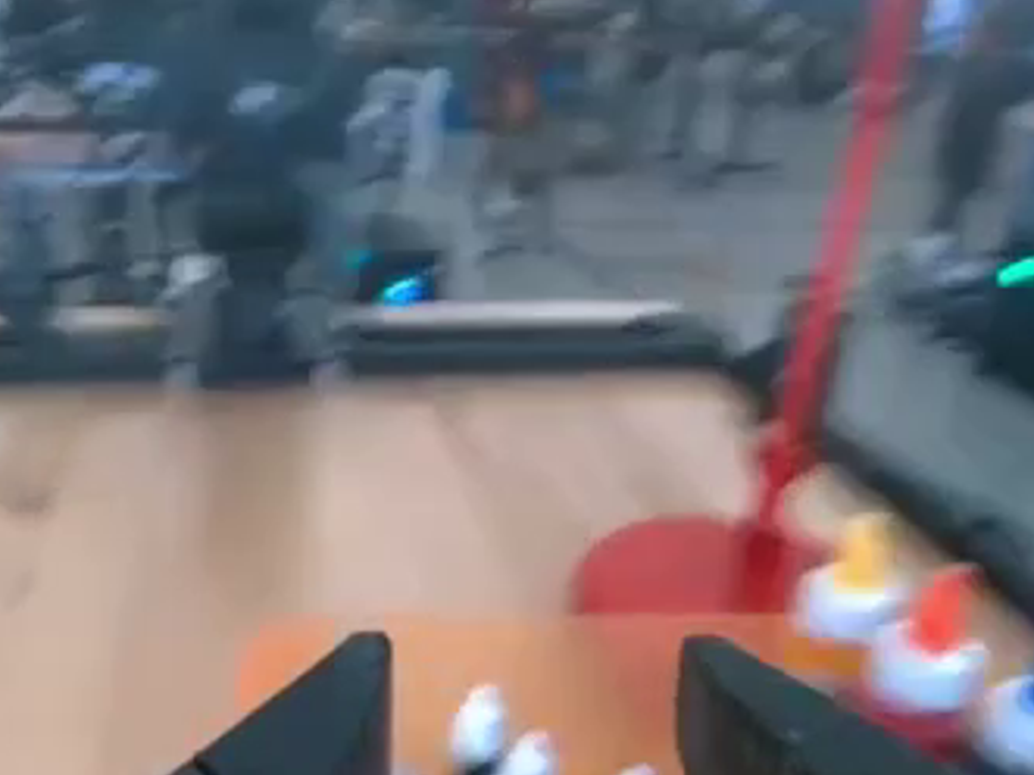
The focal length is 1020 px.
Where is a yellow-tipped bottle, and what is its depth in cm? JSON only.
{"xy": [848, 592], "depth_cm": 33.3}
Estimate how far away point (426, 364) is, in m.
0.806
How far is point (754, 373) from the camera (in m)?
0.801
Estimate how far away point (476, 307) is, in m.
0.891
